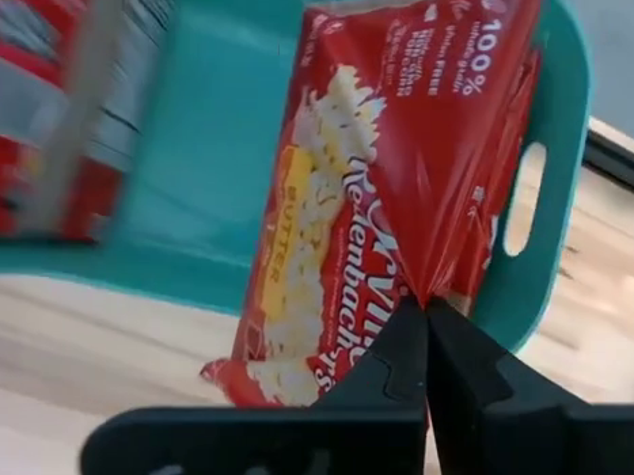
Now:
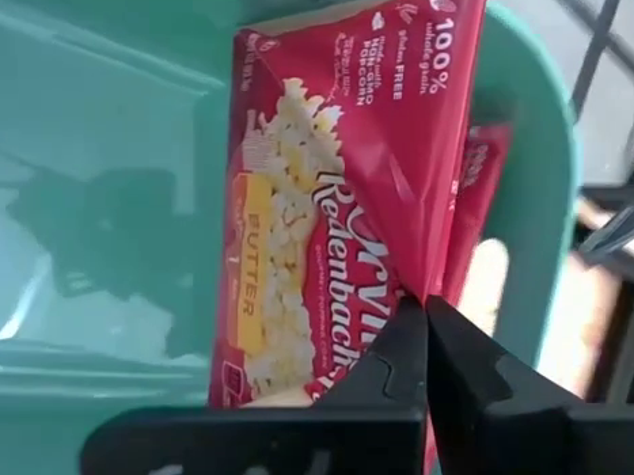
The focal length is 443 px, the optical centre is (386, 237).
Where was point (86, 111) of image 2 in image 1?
[259, 84]
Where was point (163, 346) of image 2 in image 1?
hidden
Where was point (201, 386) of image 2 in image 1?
hidden
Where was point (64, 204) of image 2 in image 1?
[246, 142]
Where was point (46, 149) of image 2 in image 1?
[237, 108]
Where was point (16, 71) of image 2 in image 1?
[223, 60]
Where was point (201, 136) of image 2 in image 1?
hidden
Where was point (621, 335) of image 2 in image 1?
out of view
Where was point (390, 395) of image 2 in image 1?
on the gripper
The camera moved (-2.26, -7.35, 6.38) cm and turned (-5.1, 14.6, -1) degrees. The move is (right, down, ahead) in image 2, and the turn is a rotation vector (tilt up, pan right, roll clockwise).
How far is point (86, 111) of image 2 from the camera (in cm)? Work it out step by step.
Same point in image 1: (259, 84)
Lens distortion: small
Corrected for the turn = (259, 84) rotated by (5.1, -14.6, 1) degrees = (119, 13)
Parallax in y = 13 − 111 = -98 px
Pixels from centre = 13 − 237 = -224 px
Depth = (focal length × move down − pixels from centre × move ahead) / parallax = (443 × (-7.35) − (-224) × 6.38) / (-98) = (-3256.05 − (-1429.12)) / (-98) = -1826.93 / (-98) = 18.6 cm
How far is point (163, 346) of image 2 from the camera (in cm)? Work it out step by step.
Same point in image 1: hidden, so can't triangulate
Depth by eye ≈ 20.5 cm
